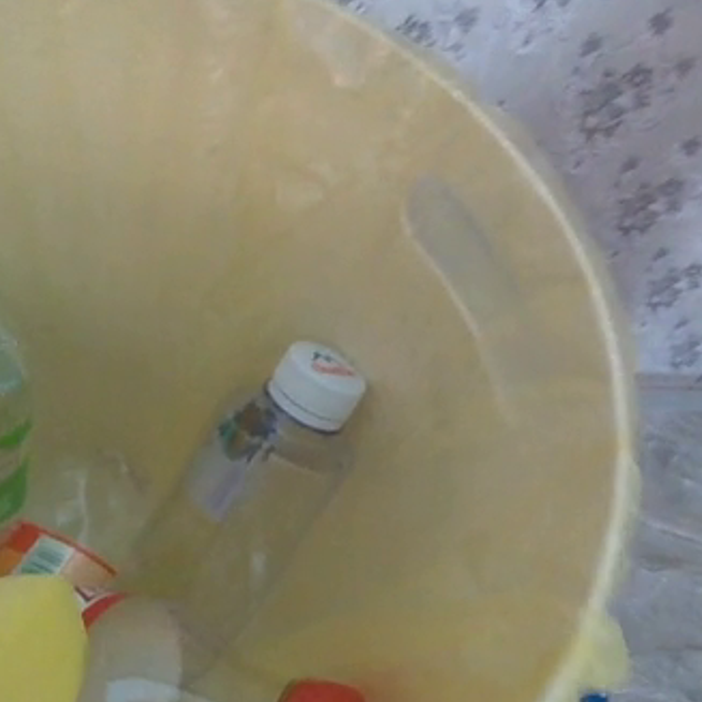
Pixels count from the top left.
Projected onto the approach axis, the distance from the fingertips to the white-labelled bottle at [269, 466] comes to 19.0 cm.
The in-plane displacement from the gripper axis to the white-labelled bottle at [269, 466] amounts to 8.2 cm to the left and 11.8 cm down.
